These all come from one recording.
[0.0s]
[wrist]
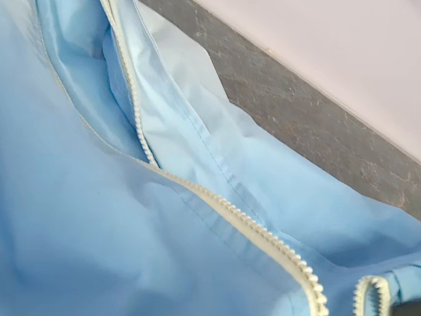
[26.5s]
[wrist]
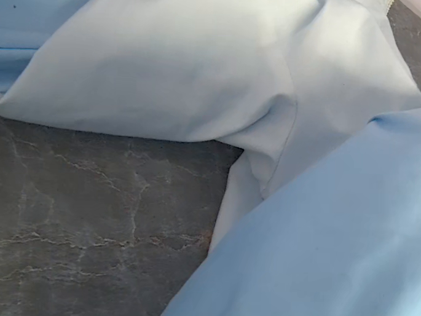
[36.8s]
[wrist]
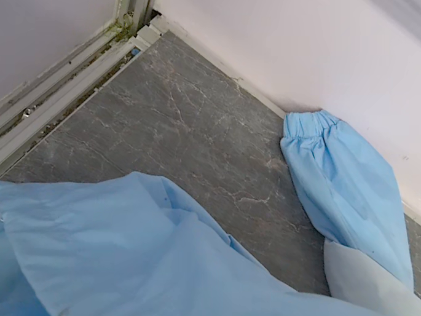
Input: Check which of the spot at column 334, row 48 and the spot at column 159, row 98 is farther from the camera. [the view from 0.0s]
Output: Probably the spot at column 334, row 48.
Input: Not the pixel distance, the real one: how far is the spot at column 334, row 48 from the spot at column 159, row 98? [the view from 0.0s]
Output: Just about 40.0 cm.
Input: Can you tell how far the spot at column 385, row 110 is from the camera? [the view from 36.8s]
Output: Around 51.1 cm.
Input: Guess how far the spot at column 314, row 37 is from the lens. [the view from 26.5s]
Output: Estimated at 33.2 cm.
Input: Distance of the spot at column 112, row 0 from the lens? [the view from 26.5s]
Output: 26.9 cm, roughly.
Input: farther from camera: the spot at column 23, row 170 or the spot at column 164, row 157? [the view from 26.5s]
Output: The spot at column 164, row 157, it's more distant.
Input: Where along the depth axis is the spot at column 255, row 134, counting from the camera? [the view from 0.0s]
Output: Around 34.8 cm.
